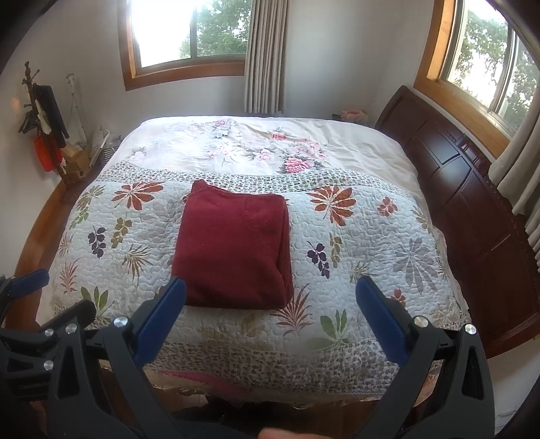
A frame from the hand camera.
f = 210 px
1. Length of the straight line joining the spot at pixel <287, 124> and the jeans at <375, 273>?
jeans not visible
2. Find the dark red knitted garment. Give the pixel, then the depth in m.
<235, 248>, 0.389 meters
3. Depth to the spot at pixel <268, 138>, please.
approximately 1.163 meters
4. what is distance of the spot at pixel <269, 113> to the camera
approximately 1.794 meters
